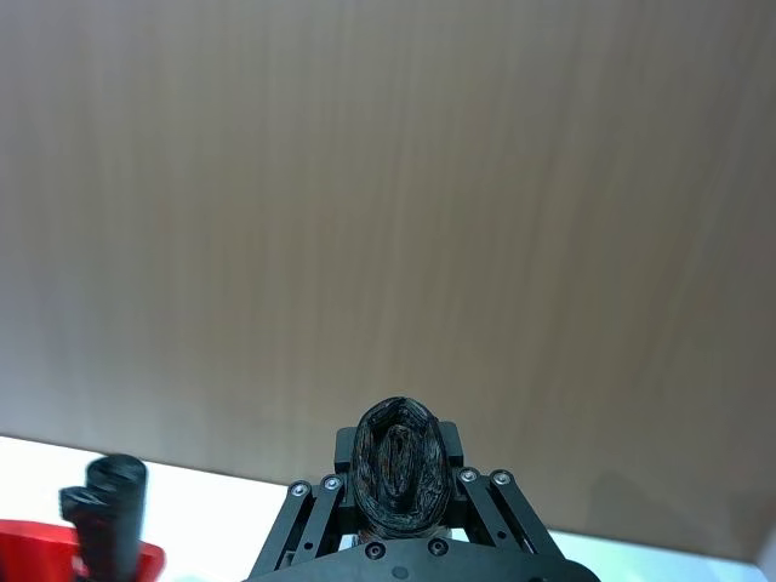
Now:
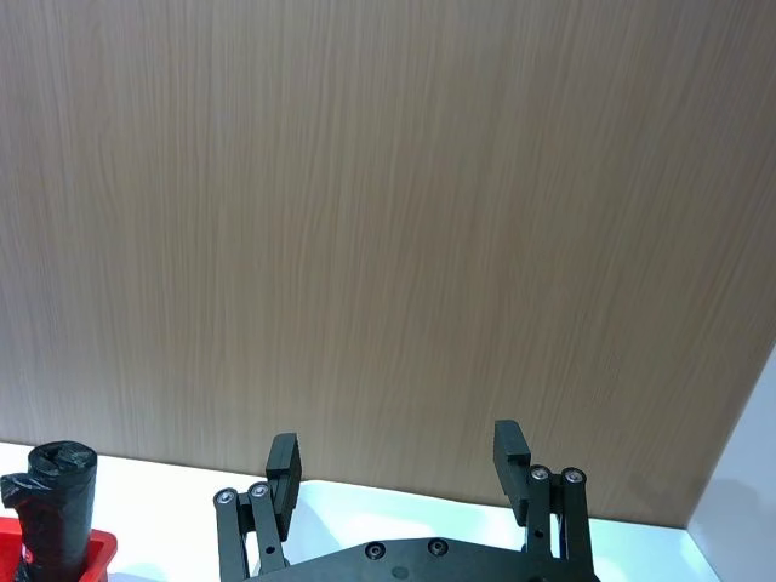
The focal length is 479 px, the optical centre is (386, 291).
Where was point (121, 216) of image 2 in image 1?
[171, 224]
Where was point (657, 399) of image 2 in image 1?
[733, 419]
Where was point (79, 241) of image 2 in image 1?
[130, 250]
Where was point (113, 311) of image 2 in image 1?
[162, 319]
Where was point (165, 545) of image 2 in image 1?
[213, 557]
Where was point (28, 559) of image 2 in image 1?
[85, 573]
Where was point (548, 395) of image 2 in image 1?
[610, 412]
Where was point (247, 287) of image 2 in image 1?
[296, 296]
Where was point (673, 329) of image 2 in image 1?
[753, 343]
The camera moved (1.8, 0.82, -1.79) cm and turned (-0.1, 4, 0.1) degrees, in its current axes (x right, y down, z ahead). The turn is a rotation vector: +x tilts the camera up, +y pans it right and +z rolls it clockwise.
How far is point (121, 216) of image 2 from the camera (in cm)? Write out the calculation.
Same point in image 1: (171, 224)
Lens distortion: small
With the camera's turn undone = (171, 224) rotated by (0.1, -4, -0.1) degrees = (129, 221)
Shift in x = 129 - 121 = 8 px, too small to triangulate
Depth ≈ 45.9 cm
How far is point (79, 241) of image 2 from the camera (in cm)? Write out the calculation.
Same point in image 1: (130, 250)
Lens distortion: small
With the camera's turn undone = (130, 250) rotated by (0.1, -4, -0.1) degrees = (85, 248)
Shift in y = 248 - 241 = 7 px, too small to triangulate
Depth ≈ 47.1 cm
